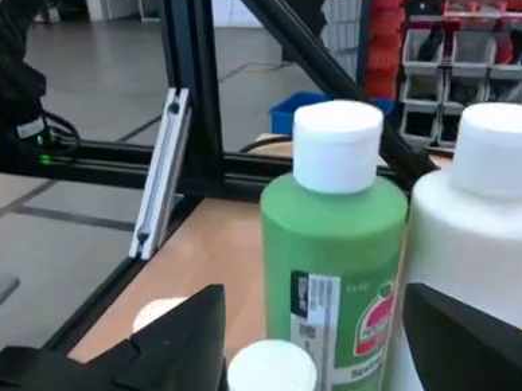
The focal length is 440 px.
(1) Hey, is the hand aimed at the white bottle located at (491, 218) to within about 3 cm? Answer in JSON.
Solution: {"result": false}
